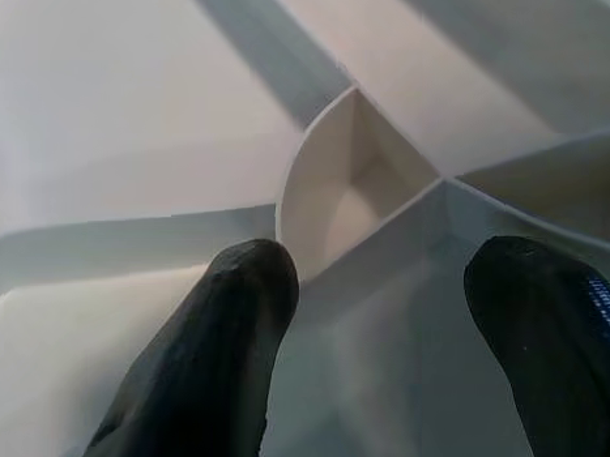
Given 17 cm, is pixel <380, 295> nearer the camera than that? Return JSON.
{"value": true}
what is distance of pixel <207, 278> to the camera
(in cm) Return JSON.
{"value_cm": 8.4}
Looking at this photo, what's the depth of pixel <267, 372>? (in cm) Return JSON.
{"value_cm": 8.3}
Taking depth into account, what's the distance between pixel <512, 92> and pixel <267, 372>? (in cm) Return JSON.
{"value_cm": 9.4}
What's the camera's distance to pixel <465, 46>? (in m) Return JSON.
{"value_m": 0.140}
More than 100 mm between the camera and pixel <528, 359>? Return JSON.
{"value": false}
